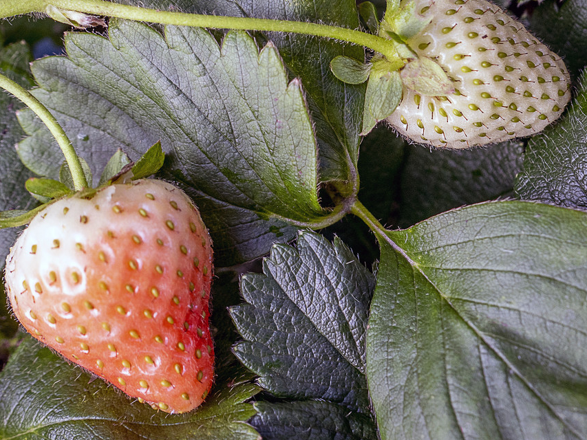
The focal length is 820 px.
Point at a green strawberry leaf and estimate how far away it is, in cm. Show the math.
Location: (191, 122)
Opposite edges: (48, 57), (316, 188)
Size in the image = √((316 - 48)² + (188 - 57)²) = 298 px
Actual size ≈ 4.2 cm
Depth = focal length · actual size / size in the image = 820 · 4.2 / 298 = 11.6 cm
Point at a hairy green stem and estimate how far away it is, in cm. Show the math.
Location: (219, 21)
Opposite edges: (50, 1), (388, 41)
Size in the image = √((388 - 50)² + (41 - 1)²) = 340 px
Actual size ≈ 4.5 cm
Depth = focal length · actual size / size in the image = 820 · 4.5 / 340 = 10.9 cm
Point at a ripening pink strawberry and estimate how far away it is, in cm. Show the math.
Location: (121, 289)
Opposite edges: (58, 201), (201, 401)
Size in the image = √((201 - 58)² + (401 - 201)²) = 246 px
Actual size ≈ 3.2 cm
Depth = focal length · actual size / size in the image = 820 · 3.2 / 246 = 10.7 cm
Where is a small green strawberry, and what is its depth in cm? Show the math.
Location: (455, 69)
Opposite edges: (337, 56), (568, 103)
Size in the image = √((568 - 337)² + (103 - 56)²) = 236 px
Actual size ≈ 3.2 cm
Depth = focal length · actual size / size in the image = 820 · 3.2 / 236 = 11.1 cm
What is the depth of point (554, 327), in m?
0.101
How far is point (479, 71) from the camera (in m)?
0.109
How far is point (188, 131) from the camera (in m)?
0.117
